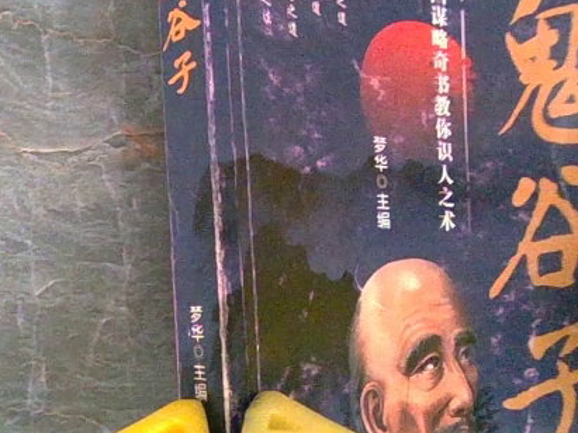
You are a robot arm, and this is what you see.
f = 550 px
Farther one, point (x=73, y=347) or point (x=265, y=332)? I'd go with point (x=73, y=347).
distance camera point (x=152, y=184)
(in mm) Its depth is about 135 mm.
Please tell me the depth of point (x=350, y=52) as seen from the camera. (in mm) Somewhere near 121 mm.
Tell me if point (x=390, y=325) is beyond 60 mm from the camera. yes
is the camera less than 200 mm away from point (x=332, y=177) yes
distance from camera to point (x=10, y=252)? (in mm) The camera is 121 mm from point (x=10, y=252).
